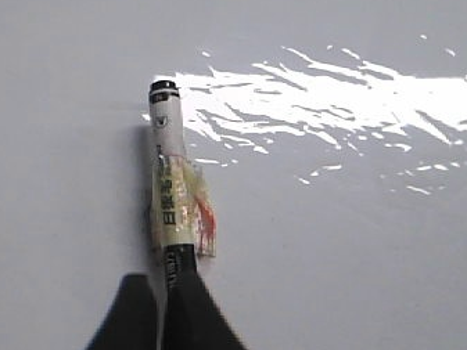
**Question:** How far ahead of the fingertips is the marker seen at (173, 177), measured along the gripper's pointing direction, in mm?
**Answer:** 183

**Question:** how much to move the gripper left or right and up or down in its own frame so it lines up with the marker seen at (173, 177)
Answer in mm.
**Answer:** right: 8 / down: 57

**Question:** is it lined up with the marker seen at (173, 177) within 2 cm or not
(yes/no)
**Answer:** No.

